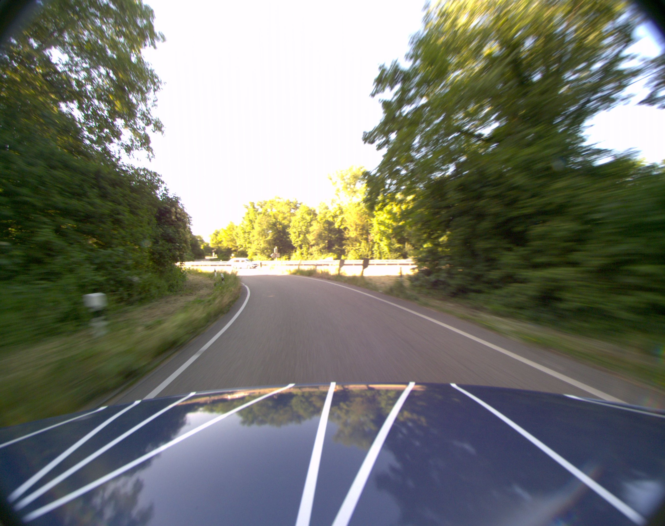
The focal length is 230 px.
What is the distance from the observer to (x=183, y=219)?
1558cm

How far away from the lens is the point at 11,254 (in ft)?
21.6

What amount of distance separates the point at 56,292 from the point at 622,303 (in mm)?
12903

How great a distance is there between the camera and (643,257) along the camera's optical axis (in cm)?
377

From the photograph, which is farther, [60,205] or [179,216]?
[179,216]

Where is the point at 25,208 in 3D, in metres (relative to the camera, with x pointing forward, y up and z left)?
(7.28, 1.77, 9.62)

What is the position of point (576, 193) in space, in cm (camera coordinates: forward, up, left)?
(533, 163, -553)

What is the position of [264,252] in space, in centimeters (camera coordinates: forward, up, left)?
(7663, 415, 2267)

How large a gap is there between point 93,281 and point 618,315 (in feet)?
42.2

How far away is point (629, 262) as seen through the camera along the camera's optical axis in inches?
157

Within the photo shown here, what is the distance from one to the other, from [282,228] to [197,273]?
50982 mm

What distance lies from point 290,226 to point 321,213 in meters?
11.4

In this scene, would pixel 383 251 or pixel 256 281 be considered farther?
pixel 383 251

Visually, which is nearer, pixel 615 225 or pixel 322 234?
pixel 615 225

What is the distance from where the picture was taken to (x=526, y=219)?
5.91 m

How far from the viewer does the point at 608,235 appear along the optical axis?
4067 millimetres

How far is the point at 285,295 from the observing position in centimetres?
1172

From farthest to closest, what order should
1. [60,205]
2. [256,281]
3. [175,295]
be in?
[256,281] → [175,295] → [60,205]

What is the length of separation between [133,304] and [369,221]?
214ft

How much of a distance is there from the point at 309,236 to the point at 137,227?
203 ft

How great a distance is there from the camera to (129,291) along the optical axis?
914cm

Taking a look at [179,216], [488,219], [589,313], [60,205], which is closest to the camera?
[589,313]

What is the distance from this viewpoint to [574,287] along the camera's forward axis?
4.40 m
